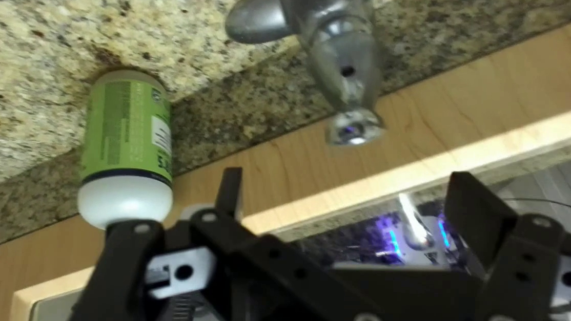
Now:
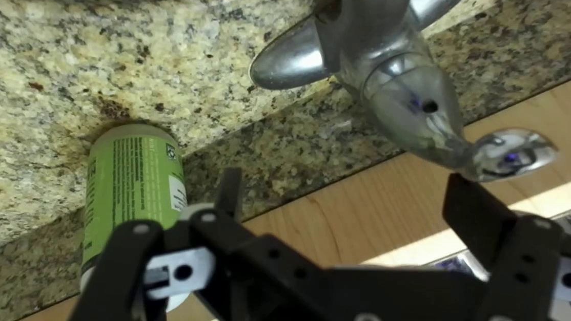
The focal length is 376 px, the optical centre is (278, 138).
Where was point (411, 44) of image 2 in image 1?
[351, 7]
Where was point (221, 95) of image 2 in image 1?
[201, 47]
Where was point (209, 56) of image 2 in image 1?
[185, 11]
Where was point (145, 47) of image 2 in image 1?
[126, 2]
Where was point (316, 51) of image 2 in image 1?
[277, 9]
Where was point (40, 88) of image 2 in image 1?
[42, 35]
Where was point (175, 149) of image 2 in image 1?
[161, 93]
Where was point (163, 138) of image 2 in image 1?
[150, 84]
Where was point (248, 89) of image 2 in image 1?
[225, 42]
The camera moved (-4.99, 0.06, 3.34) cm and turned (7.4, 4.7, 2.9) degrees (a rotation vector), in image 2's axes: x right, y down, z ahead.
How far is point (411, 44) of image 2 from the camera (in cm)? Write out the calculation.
In image 1: (351, 7)
Lens distortion: small
With the camera's turn undone = (351, 7) rotated by (-7.4, -4.7, -2.9) degrees = (312, 58)
Shift in x = 312 − 411 = -99 px
Pixels from centre = 312 − 278 = 34 px
Depth = (focal length × move right − pixels from centre × move ahead) / shift = (376 × (-4.99) − 34 × 3.34) / (-99) = (-1876.24 − 113.56) / (-99) = -1989.8 / (-99) = 20.1 cm
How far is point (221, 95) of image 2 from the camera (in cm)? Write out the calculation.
In image 1: (201, 47)
Lens distortion: small
With the camera's turn undone = (201, 47) rotated by (-7.4, -4.7, -2.9) degrees = (167, 101)
Shift in x = 167 − 221 = -54 px
Pixels from centre = 167 − 278 = -111 px
Depth = (focal length × move right − pixels from centre × move ahead) / shift = (376 × (-4.99) − (-111) × 3.34) / (-54) = (-1876.24 − (-370.74)) / (-54) = -1505.5 / (-54) = 27.9 cm
